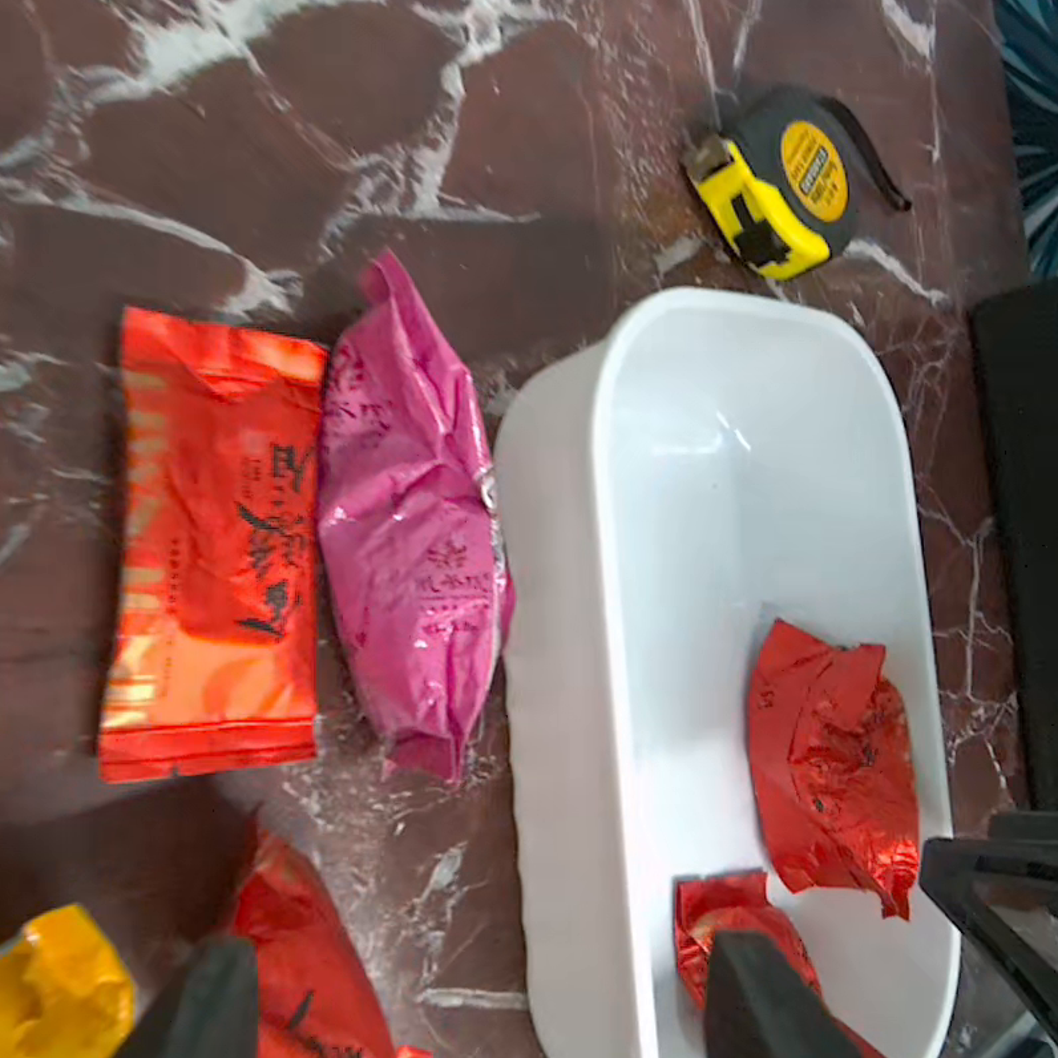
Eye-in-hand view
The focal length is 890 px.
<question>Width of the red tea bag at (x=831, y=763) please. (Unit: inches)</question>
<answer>About 2.2in across.</answer>
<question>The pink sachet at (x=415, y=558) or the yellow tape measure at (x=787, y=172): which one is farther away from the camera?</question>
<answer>The yellow tape measure is the farther one.</answer>
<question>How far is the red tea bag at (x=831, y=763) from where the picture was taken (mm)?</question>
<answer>I'd estimate 325mm.</answer>
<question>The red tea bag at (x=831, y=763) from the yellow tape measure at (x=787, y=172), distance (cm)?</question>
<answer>~21.7cm</answer>
